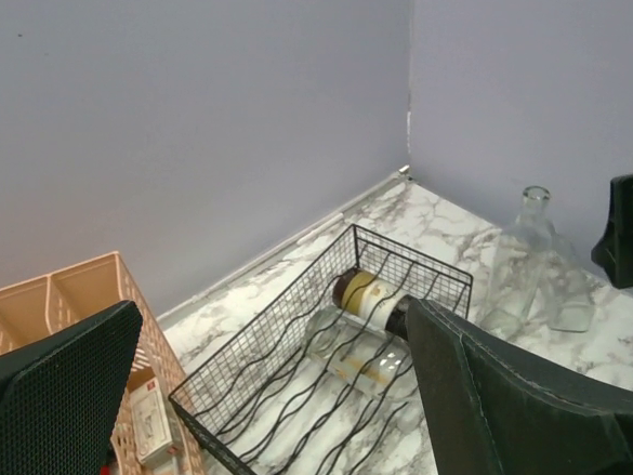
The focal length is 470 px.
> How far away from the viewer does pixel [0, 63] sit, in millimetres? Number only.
505
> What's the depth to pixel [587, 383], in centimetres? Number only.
8.4
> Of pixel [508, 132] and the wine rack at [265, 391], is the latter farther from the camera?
No
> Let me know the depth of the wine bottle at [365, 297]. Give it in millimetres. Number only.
706
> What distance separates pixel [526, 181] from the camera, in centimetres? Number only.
86.1
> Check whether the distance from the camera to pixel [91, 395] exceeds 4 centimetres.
Yes
